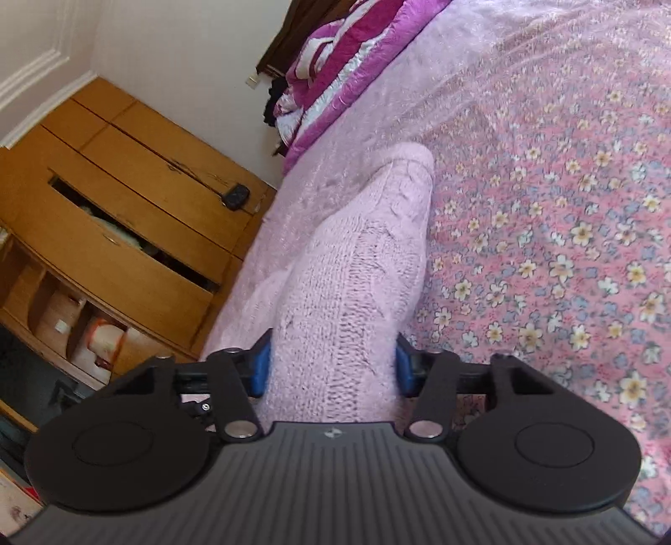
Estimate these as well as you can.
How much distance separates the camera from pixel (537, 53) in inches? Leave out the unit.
7.4
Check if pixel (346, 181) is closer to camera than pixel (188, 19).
yes
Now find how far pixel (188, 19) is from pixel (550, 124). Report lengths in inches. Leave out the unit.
98.5
